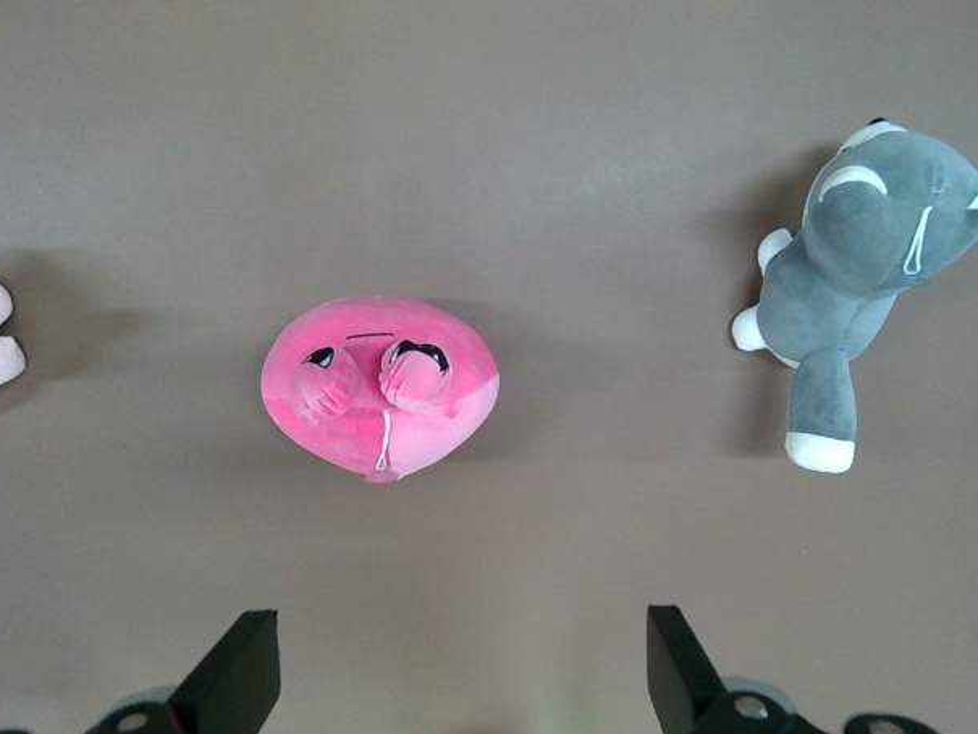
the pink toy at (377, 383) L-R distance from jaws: Left 77 millimetres.
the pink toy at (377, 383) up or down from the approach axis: Up.
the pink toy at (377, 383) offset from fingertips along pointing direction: 286 millimetres.
